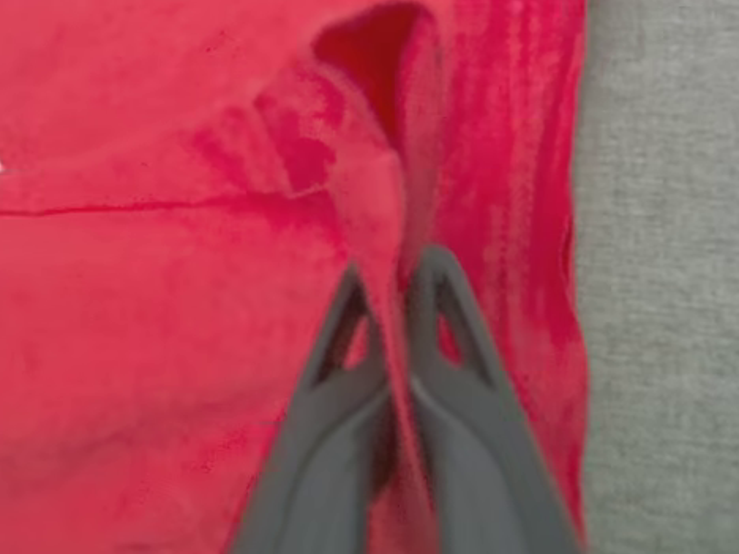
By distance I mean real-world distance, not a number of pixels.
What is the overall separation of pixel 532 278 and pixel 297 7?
0.313 ft

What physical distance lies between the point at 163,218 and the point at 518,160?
77 millimetres

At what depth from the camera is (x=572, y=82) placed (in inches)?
6.49

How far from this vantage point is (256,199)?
165 millimetres

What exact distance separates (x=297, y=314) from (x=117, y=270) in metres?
0.042

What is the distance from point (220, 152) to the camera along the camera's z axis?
0.169 m

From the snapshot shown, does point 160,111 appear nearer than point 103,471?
No

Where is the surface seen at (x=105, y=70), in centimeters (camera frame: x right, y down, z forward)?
(-6.7, -5.3, 19.4)

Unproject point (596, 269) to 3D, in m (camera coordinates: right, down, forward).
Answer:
(0.045, -0.002, 0.152)

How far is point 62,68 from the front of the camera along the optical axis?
0.646 feet

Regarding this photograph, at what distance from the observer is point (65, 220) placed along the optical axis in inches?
6.74

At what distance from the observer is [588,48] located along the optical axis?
0.176 m

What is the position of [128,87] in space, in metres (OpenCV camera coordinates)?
(-0.059, -0.047, 0.189)

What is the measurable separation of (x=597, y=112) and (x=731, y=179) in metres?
0.032

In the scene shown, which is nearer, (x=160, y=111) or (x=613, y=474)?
(x=613, y=474)

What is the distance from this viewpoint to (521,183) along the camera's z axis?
153 millimetres

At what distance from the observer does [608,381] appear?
0.143 meters

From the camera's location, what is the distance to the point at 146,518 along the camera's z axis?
145 mm

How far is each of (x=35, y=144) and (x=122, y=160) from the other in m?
0.027

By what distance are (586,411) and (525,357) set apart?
15 mm
